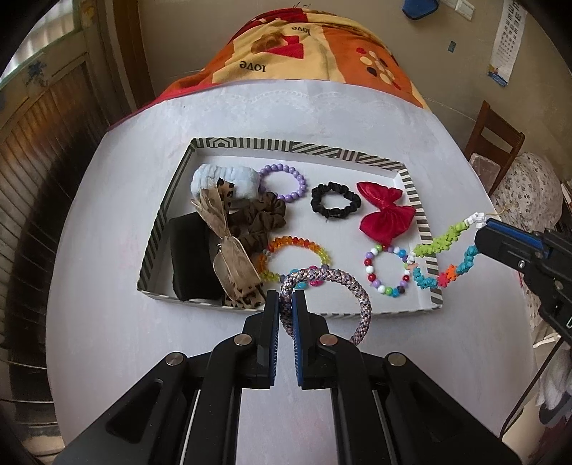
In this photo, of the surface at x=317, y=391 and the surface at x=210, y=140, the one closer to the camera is the surface at x=317, y=391.
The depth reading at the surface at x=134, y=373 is sixteen centimetres.
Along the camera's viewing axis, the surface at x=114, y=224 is twenty-four centimetres out.
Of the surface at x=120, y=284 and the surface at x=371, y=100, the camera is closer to the surface at x=120, y=284.
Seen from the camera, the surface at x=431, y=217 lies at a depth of thirty centimetres.
